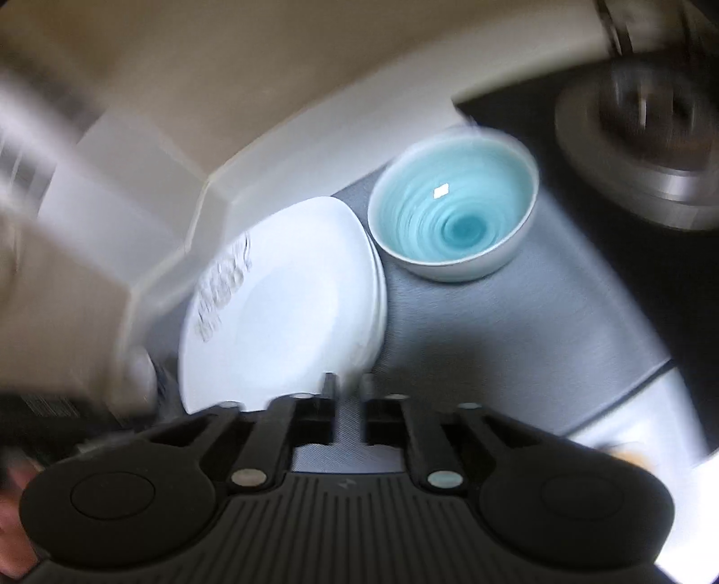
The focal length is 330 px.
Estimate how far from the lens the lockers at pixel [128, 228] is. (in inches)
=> I can't spot any lockers.
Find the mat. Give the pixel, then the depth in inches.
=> [517, 342], 7.0 in
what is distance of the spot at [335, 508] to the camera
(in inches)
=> That's 2.0 in.
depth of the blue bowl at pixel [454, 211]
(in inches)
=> 9.5 in.
